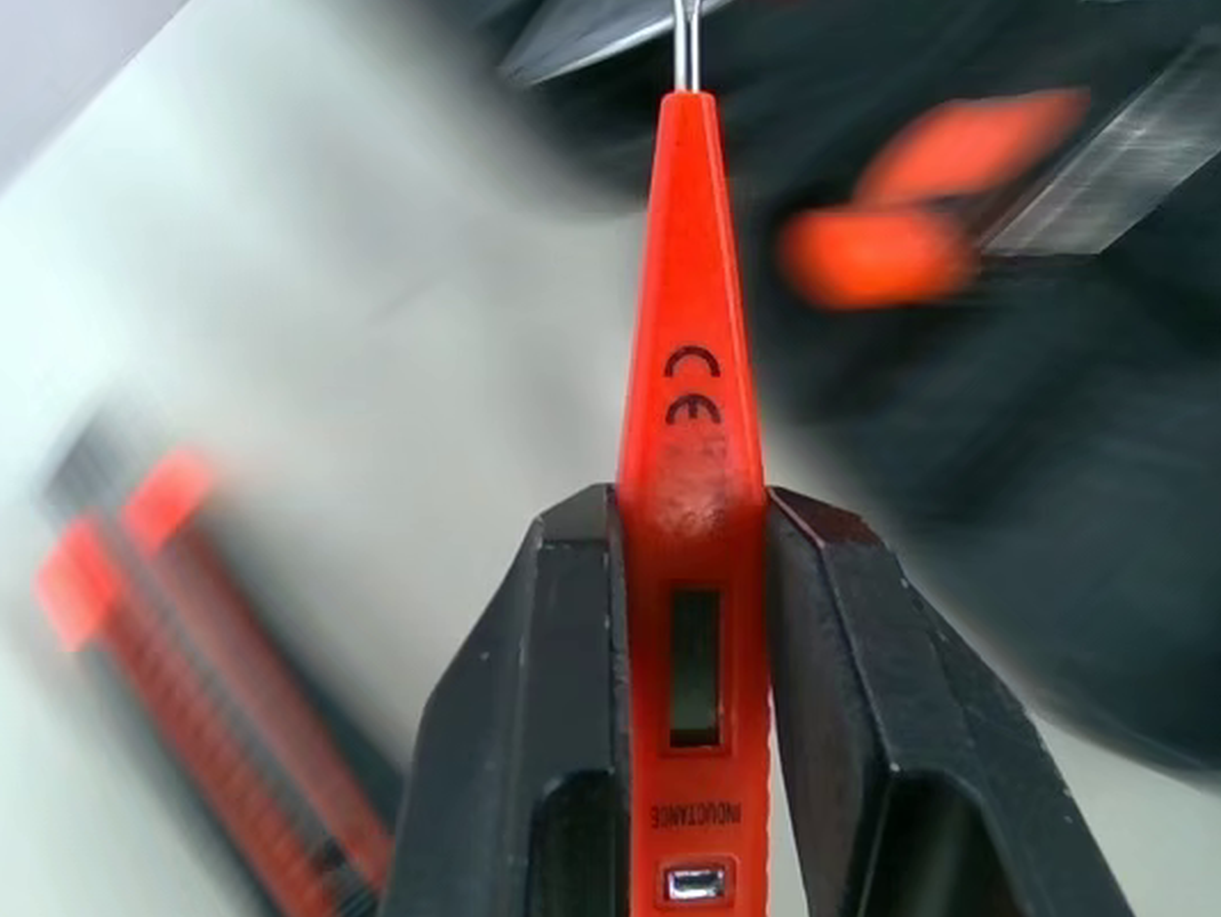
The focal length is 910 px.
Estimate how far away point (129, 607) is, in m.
0.17
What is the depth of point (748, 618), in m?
0.09
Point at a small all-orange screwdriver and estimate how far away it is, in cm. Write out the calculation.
Location: (684, 264)
Opposite edges: (620, 457), (759, 454)
Span in pixels = sqrt((759 - 620)**2 + (457 - 454)**2) = 139 px
Physical span ~ 1.4 cm
Depth = focal length * physical span / span in pixels = 910 * 1.4 / 139 = 9.2 cm
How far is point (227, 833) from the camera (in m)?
0.17
